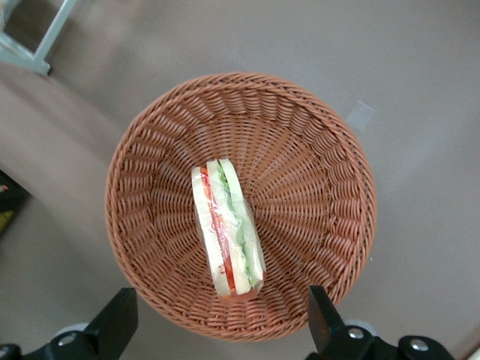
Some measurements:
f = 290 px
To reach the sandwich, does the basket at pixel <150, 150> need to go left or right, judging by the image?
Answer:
right
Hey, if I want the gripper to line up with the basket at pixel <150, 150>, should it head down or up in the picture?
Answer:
up
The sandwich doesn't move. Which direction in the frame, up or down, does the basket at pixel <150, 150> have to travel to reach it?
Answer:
down
